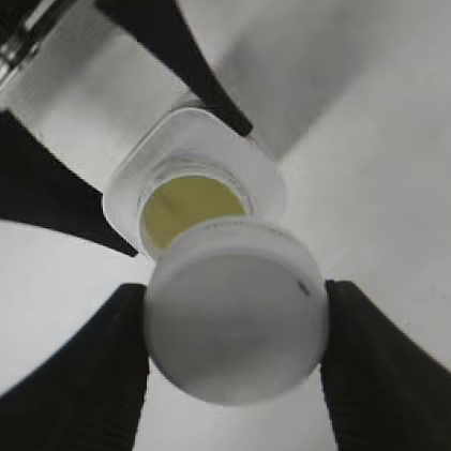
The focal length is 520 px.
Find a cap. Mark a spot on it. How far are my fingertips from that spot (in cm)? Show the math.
Where the fingertips would meet: pixel (237, 321), depth ≈ 12.1 cm
Cap: pixel (237, 325), depth ≈ 10.4 cm
Forward = object depth - fingertip depth = 10.4 - 12.1 = -1.7 cm
Right of the fingertips ≈ 0.0 cm
Down from the fingertips ≈ -0.3 cm
Straight-line distance = √(forward² + right² + down²) = √((-1.7)² + 0.0² + (-0.3)²) = 1.7 cm
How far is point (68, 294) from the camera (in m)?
0.297
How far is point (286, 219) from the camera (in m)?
0.288
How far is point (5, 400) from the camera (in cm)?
7.5
